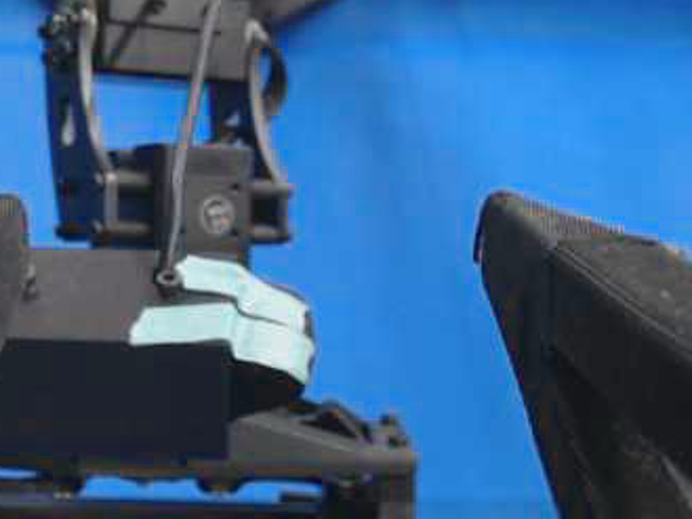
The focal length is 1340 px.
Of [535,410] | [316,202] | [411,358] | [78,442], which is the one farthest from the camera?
[316,202]

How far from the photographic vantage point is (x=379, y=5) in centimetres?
70.7

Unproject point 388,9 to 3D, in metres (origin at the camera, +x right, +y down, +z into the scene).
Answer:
(0.022, -0.132, 0.706)

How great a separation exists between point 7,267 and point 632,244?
0.235 ft

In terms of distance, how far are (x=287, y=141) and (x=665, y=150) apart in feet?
0.599

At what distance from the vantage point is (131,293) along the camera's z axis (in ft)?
0.985

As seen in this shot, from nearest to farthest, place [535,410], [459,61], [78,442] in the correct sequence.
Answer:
[535,410] → [78,442] → [459,61]

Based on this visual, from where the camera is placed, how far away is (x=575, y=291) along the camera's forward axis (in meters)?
0.131

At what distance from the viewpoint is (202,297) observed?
12.06 inches

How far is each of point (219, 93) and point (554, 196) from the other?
0.276 meters

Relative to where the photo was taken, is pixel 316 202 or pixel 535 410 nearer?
pixel 535 410

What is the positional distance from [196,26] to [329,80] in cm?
30.2

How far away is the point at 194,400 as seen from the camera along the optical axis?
0.294 m

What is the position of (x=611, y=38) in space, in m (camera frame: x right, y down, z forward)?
(0.140, -0.117, 0.714)

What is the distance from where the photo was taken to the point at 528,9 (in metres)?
0.715

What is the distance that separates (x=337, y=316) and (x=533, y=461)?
9.9 cm

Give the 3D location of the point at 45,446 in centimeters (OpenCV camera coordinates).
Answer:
(-6.6, 4.1, 29.2)

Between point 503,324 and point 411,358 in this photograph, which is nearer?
point 503,324

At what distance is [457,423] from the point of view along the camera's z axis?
524mm

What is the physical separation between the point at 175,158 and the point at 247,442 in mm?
71

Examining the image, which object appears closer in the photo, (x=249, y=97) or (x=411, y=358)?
(x=249, y=97)

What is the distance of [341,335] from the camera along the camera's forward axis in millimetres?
549

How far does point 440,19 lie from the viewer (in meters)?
0.706
